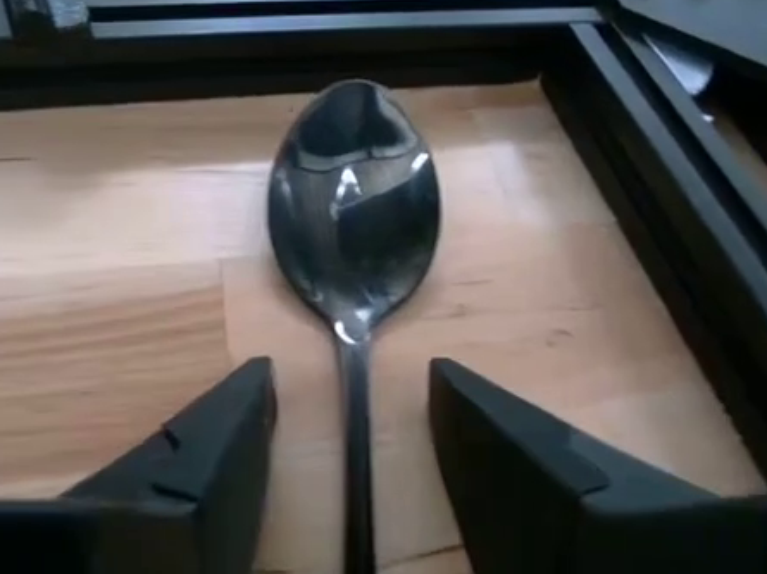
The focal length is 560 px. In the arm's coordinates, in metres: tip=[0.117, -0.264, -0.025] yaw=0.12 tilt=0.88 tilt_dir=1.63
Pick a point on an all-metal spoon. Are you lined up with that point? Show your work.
All-metal spoon: at (355, 207)
Going straight down, the gripper lands at: (357, 381)
Error right in the picture ≈ -0.003 m
Error up in the picture ≈ 0.027 m
Picture right, in the arm's axes = (cos(yaw), sin(yaw)) = (cos(0.12), sin(0.12)) = (0.993, 0.120)
Picture up, in the arm's axes = (-sin(yaw), cos(yaw)) = (-0.120, 0.993)
Move = error right × picture right + error up × picture up = -0.003 × (0.993, 0.120) + 0.027 × (-0.120, 0.993) = (-0.006, 0.026) m
New position = tip + move = (0.117, -0.264) + (-0.006, 0.026) = (0.111, -0.238) m
Length of the move = √((-0.006)² + 0.026²) = 0.027 m
Lined up (within 0.02 m)? 0.027 ≥ 0.02, so no
